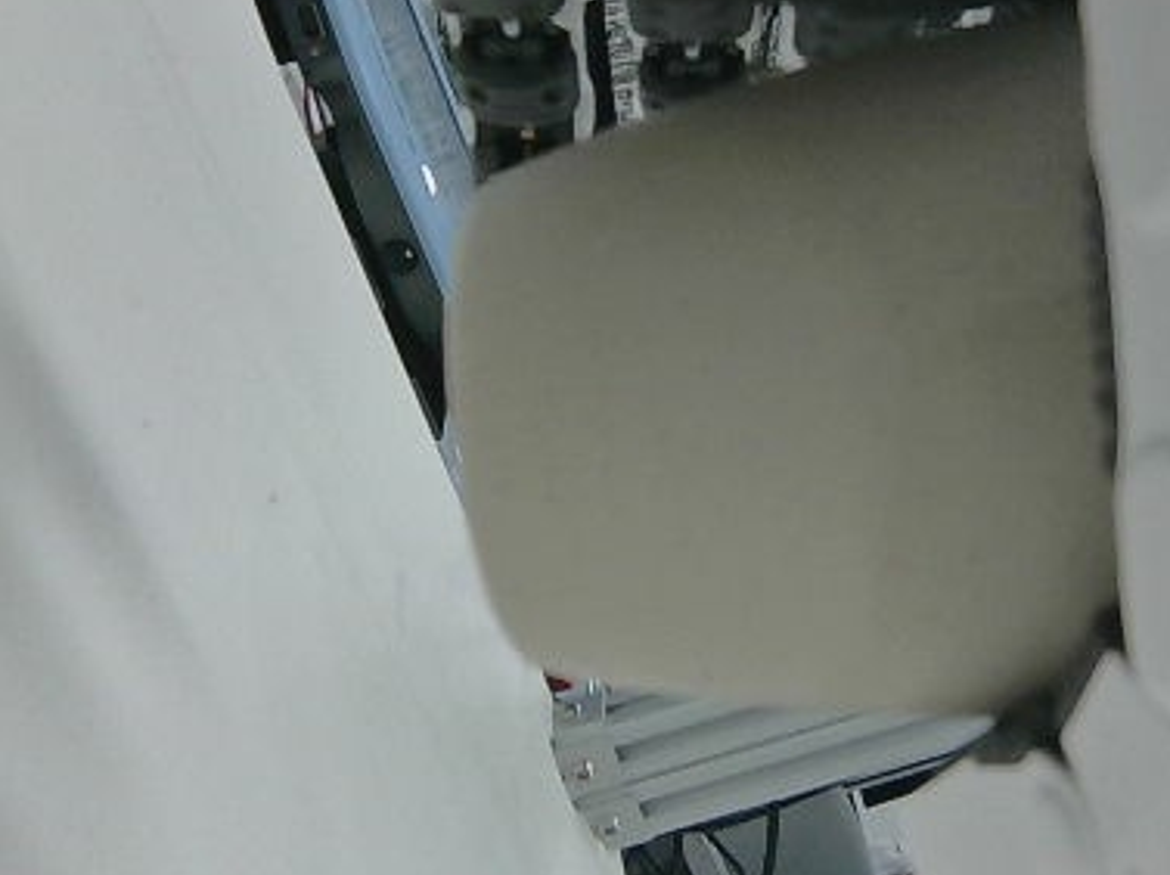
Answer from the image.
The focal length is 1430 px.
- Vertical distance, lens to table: 143 millimetres.
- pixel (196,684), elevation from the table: 0 millimetres.
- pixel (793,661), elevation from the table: 138 millimetres.
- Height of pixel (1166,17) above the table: 168 millimetres.
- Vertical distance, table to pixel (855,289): 150 millimetres.
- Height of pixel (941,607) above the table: 149 millimetres.
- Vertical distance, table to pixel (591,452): 128 millimetres.
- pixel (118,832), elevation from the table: 0 millimetres.
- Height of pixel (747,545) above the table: 137 millimetres.
